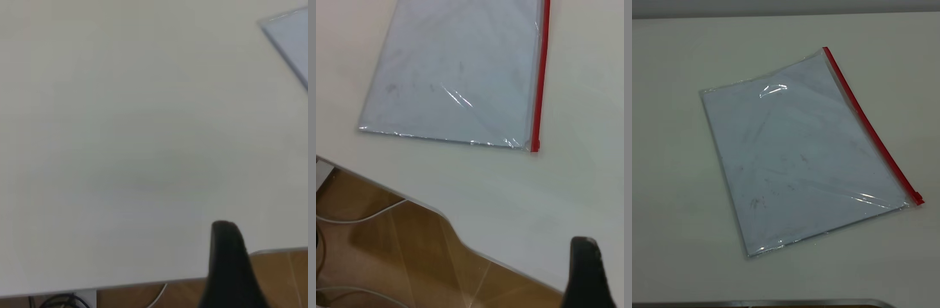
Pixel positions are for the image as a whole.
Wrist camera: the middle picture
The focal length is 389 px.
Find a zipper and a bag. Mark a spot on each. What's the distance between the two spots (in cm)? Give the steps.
Zipper: pixel (540, 77), depth ≈ 54.5 cm
Bag: pixel (464, 71), depth ≈ 54.8 cm
Difference across the image ≈ 10.6 cm
Depth difference = 54.8 − 54.5 = 0.3 cm
Total distance = √(difference across the image² + depth difference²) = √(10.6² + 0.3²) = 10.6 cm
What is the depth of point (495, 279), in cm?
113.1
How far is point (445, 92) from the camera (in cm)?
53.4
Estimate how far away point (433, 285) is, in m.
1.120
